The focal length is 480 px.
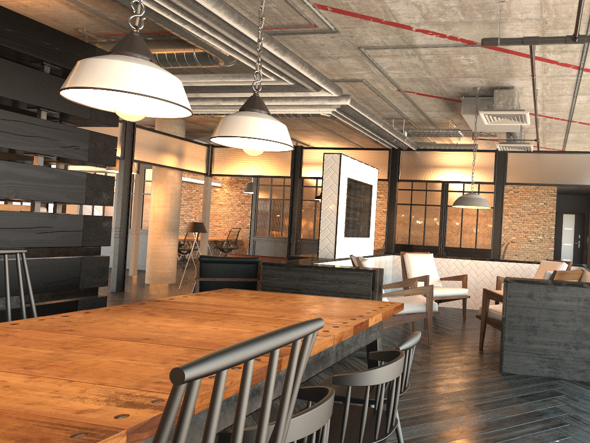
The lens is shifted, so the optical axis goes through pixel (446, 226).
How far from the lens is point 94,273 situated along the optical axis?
449 centimetres

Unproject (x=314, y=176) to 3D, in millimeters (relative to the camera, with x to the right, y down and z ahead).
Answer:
(-2538, -960, 9194)

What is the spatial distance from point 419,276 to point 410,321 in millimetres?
1449

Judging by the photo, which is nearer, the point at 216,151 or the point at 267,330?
the point at 267,330

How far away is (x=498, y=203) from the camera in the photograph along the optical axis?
848cm

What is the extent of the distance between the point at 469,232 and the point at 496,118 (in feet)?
12.3

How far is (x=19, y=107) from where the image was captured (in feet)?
13.1

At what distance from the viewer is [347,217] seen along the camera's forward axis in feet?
20.1

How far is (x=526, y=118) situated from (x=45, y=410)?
5704 millimetres

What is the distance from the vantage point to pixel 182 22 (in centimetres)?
374

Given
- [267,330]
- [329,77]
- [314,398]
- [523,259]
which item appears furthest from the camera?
[523,259]

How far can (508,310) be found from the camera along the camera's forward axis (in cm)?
423

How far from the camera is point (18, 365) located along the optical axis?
1267mm

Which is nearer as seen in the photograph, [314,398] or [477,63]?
[314,398]

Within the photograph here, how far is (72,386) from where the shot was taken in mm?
1133

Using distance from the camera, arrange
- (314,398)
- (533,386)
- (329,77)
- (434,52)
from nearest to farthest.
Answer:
(314,398)
(533,386)
(434,52)
(329,77)

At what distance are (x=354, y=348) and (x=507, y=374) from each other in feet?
7.72

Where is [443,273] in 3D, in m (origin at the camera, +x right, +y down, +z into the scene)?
(-0.06, 0.77, 7.87)

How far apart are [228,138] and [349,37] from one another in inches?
115

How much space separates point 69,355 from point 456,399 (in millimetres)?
2555

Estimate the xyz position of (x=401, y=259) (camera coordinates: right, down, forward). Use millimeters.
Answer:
(-661, 491, 7034)

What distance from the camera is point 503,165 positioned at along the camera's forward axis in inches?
334

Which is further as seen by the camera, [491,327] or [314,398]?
[491,327]
